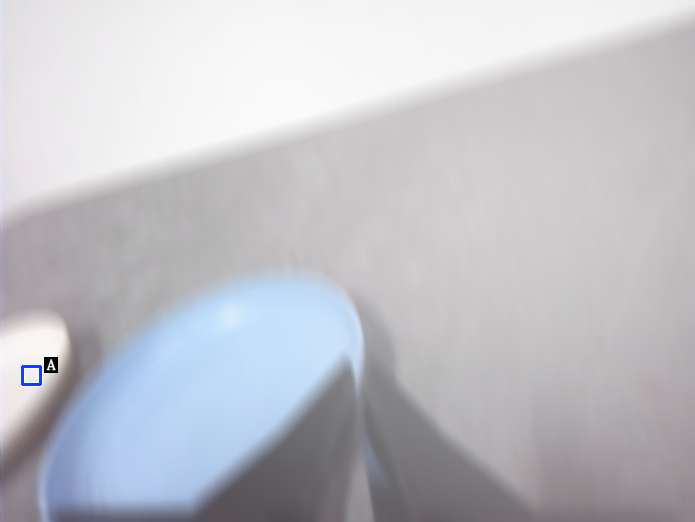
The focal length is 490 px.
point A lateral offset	0.268 m to the left.
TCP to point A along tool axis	0.239 m.
